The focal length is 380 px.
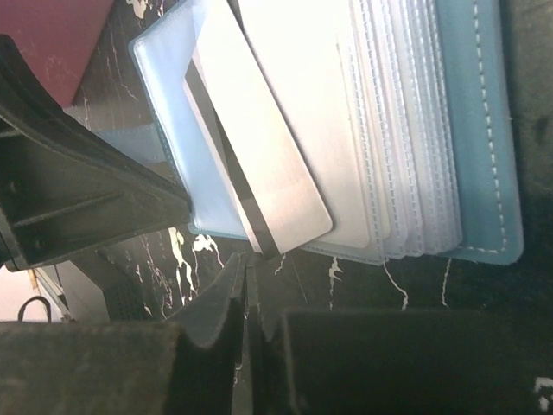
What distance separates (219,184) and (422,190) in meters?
0.091

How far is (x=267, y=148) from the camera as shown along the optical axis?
125mm

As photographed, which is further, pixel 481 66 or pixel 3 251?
pixel 3 251

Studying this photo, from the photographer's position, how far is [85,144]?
16.7cm

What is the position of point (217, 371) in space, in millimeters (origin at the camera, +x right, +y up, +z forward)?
(-10, -27, 62)

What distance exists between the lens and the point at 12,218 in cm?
15.5

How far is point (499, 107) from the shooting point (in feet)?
0.281

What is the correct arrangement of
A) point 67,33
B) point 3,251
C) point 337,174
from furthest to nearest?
point 67,33
point 3,251
point 337,174

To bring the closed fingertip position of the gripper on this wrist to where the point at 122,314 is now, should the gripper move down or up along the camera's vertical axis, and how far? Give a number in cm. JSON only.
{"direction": "down", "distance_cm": 7.2}

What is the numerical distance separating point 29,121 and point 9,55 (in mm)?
39

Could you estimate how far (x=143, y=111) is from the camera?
21.4 cm

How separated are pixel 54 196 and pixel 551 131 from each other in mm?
184

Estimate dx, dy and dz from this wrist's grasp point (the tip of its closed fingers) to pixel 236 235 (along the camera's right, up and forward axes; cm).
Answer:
(-0.6, 0.8, 2.1)

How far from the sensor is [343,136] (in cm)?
9.9

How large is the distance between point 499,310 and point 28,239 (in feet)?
0.607

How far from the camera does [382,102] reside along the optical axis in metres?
0.089

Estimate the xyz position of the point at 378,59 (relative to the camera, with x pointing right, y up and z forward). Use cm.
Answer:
(2.3, 3.4, 8.7)

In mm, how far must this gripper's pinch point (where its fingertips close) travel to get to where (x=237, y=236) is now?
22

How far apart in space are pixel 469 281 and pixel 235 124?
9.0 centimetres

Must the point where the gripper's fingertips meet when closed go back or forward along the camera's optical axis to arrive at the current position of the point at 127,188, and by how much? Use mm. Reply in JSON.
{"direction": "forward", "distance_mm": 27}

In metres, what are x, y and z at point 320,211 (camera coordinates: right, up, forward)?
(0.013, -0.001, 0.113)

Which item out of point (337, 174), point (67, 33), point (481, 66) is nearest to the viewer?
point (481, 66)

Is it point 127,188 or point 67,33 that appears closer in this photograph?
point 127,188

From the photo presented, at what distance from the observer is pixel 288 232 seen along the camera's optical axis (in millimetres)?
129

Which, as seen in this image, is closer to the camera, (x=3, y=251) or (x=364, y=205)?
(x=364, y=205)

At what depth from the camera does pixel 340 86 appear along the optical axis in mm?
96

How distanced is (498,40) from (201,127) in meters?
0.106
